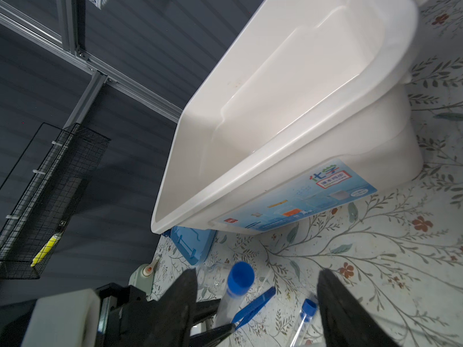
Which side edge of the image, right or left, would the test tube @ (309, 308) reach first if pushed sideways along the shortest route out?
right

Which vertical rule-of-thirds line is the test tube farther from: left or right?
left

